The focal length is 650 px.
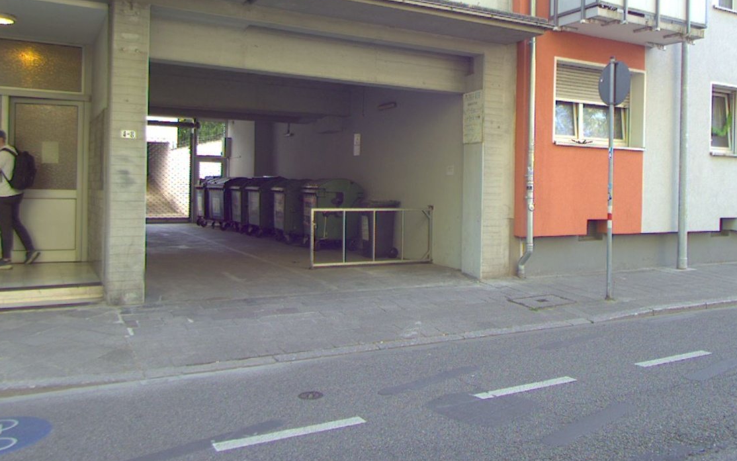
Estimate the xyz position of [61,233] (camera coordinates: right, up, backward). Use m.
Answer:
(-4.42, -0.02, -9.74)

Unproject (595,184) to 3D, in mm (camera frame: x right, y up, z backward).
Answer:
(3854, 746, -10816)

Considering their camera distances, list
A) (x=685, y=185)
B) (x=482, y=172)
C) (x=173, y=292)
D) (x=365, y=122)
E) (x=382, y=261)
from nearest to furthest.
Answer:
1. (x=173, y=292)
2. (x=482, y=172)
3. (x=382, y=261)
4. (x=685, y=185)
5. (x=365, y=122)

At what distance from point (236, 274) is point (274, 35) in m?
3.26

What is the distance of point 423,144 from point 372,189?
2143 millimetres

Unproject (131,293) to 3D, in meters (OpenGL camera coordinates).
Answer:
(-2.73, -0.69, -7.84)

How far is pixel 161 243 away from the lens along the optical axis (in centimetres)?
1345

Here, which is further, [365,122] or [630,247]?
[365,122]

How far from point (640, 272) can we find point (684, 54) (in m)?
4.23

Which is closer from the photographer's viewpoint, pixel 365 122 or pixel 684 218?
pixel 684 218

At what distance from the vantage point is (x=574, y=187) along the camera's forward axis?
1064 cm

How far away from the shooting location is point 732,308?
840 centimetres

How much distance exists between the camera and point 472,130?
1005cm

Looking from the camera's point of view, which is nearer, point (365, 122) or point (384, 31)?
point (384, 31)

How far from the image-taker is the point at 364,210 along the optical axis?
1238cm

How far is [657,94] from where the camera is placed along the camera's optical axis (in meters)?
11.4

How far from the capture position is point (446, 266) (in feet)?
34.5

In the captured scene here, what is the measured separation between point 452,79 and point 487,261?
2.84 m

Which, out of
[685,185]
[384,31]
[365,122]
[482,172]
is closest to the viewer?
[384,31]

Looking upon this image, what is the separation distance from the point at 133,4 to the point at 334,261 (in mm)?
4936

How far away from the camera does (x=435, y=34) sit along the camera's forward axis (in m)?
9.43

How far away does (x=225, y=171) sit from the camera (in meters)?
19.1

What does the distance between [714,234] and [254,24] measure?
9785mm
